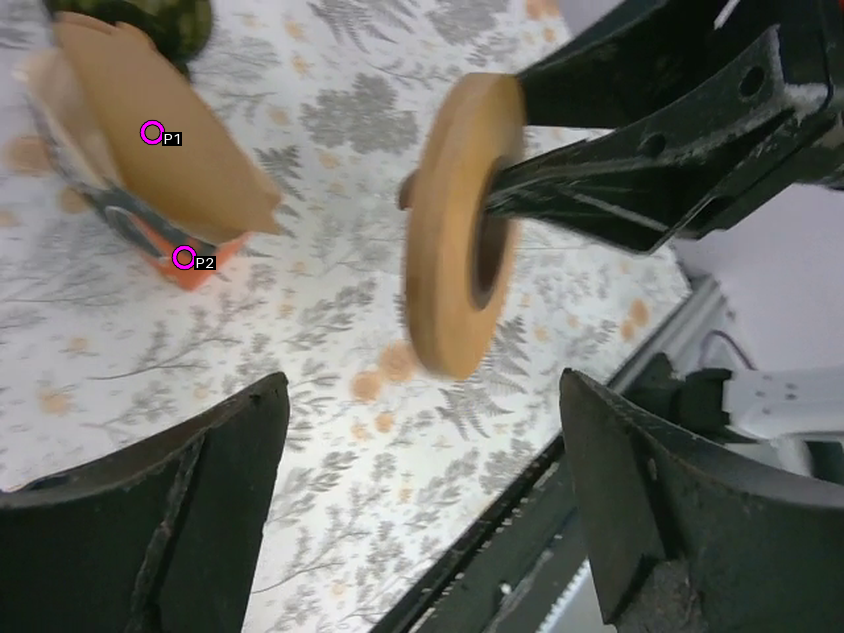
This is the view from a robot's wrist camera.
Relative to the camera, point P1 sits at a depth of 29 centimetres.
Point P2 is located 25 centimetres from the end effector's fingertips.
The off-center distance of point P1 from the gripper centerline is 16 centimetres left.
